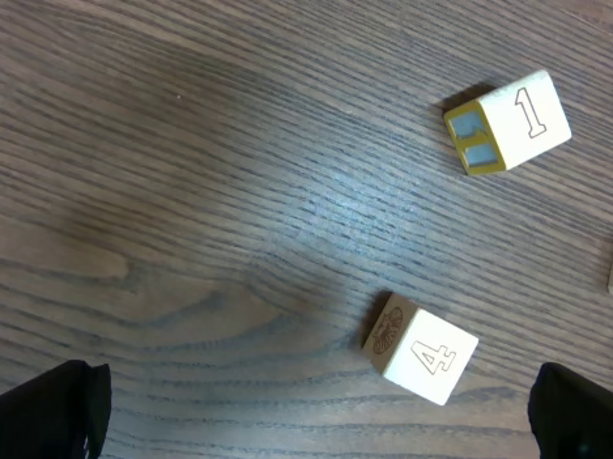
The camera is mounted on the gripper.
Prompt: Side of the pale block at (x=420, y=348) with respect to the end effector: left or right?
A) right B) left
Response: A

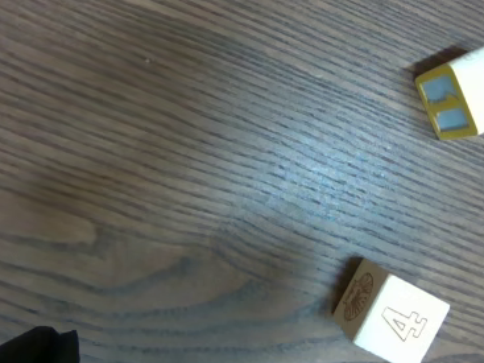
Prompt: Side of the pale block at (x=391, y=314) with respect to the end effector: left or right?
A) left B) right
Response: B

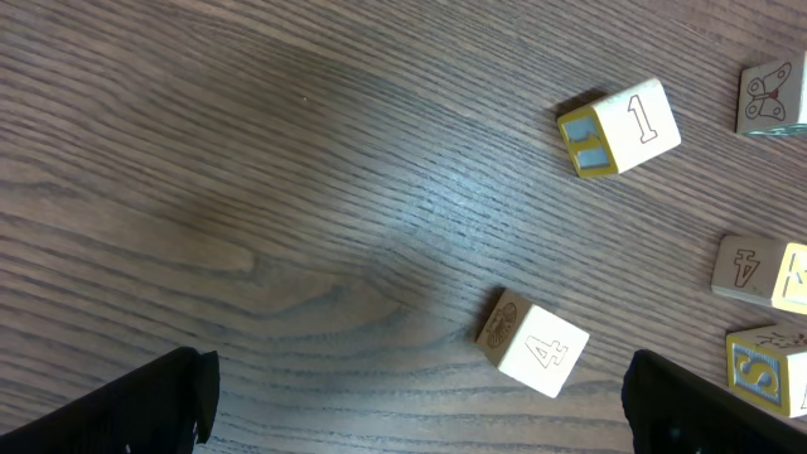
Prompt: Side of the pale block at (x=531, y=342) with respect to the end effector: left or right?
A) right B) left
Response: A

